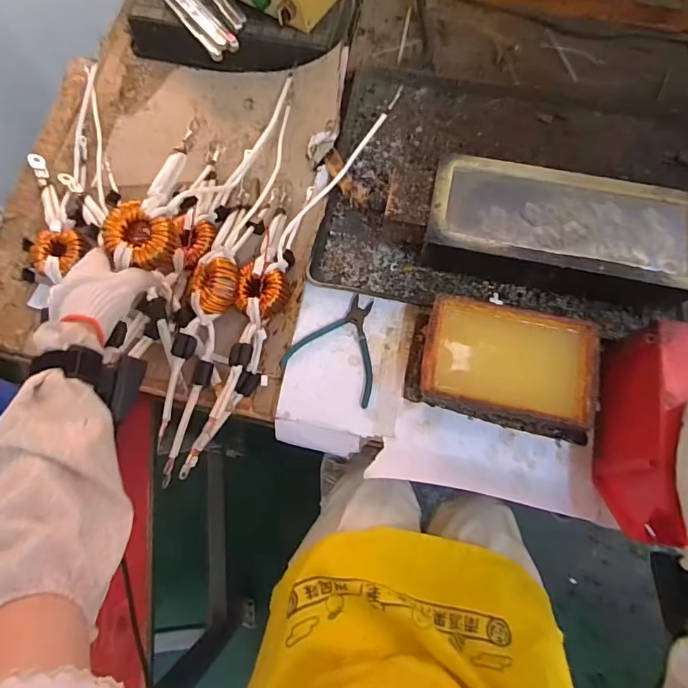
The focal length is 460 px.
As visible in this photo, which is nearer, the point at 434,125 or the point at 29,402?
the point at 29,402

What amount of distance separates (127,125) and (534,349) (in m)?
0.729

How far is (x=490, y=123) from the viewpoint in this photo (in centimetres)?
71.9

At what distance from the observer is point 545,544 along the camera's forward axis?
1.297 meters

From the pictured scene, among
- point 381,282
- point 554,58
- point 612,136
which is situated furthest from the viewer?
point 554,58

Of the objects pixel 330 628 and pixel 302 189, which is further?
pixel 302 189

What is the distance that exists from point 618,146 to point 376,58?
42.3 cm

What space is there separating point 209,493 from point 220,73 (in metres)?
0.876

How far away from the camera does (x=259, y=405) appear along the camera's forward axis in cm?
63.4

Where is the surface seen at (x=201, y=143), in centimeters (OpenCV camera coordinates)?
(-23.6, -33.2, 75.7)

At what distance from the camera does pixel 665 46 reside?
2.647ft

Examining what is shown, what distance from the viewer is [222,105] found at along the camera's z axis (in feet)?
2.542

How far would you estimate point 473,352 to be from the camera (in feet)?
1.823

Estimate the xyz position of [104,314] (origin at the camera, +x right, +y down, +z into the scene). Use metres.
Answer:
(-0.249, -0.030, 0.475)

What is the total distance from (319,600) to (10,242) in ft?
2.249

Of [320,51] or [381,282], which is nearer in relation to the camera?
[381,282]

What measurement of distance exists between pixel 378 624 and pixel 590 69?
0.924 meters

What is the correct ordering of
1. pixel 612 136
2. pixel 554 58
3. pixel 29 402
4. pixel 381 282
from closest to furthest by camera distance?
pixel 29 402 < pixel 381 282 < pixel 612 136 < pixel 554 58

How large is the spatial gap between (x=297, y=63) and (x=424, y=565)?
2.542 feet

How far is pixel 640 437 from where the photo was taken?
49.7 centimetres

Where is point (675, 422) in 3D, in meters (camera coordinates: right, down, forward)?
(0.335, 0.079, 0.462)

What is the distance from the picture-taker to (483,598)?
54.4cm

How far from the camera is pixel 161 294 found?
2.091ft
